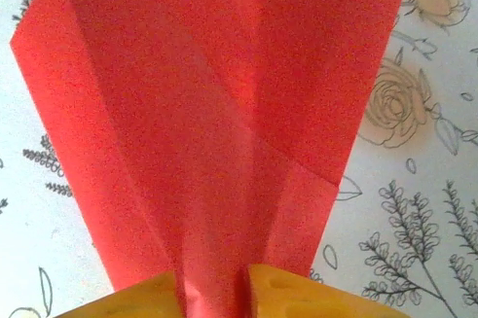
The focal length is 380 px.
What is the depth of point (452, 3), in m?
0.12
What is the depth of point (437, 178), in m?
0.12
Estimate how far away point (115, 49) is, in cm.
9.9
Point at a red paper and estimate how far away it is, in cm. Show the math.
Location: (200, 46)
Endpoints: (14, 38), (348, 150)
Size in the image = √((348 − 14)² + (150 − 38)²) = 352 px
True size ≈ 9.7 cm
Depth = focal length × true size ÷ size in the image = 380 × 9.7 ÷ 352 = 10.5 cm
